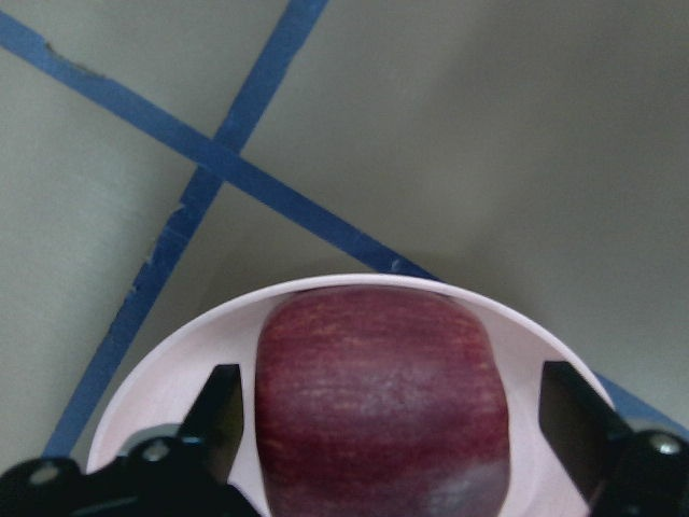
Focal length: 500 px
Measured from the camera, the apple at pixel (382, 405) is twelve centimetres away.
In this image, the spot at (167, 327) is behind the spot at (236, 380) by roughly five centimetres.
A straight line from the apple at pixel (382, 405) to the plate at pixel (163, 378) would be nine centimetres long.
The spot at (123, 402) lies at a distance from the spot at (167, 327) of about three centimetres.
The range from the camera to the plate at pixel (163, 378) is seventeen centimetres.
